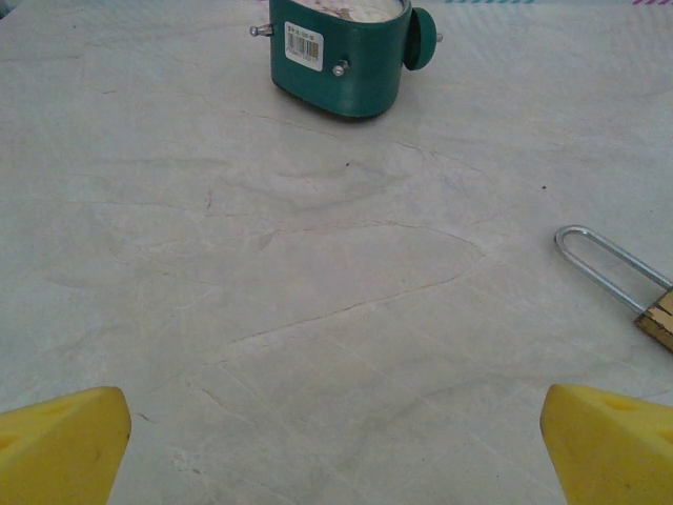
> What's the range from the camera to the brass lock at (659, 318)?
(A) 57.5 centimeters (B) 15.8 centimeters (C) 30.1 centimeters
(B)
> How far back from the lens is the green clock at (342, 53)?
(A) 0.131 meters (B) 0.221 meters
(B)
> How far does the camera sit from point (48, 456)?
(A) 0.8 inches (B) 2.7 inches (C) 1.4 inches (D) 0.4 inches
(B)
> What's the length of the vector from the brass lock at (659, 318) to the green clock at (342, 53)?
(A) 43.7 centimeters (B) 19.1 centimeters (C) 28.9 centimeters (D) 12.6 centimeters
(B)
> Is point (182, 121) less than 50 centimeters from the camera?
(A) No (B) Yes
(B)
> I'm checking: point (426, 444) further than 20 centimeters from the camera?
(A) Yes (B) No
(B)
